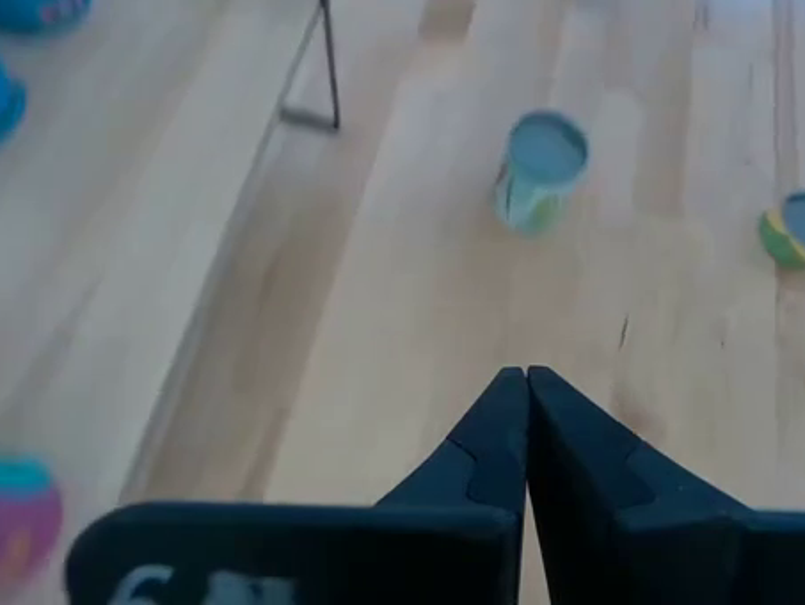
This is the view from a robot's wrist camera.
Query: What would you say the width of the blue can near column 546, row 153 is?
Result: About 5.4 centimetres.
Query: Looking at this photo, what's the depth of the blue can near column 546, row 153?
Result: Estimated at 43.6 centimetres.
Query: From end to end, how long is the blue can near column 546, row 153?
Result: 10.5 centimetres, roughly.
